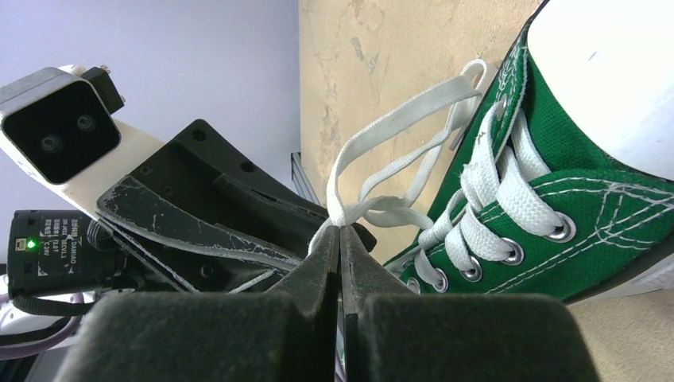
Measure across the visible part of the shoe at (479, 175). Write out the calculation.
Actual span ~ 9.5 cm
Endpoints: (421, 93), (568, 301)
Span in pixels = sqrt((568 - 421)**2 + (301 - 93)**2) = 255 px
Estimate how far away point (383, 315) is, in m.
0.033
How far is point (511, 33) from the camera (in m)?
0.158
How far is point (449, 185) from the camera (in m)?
0.146
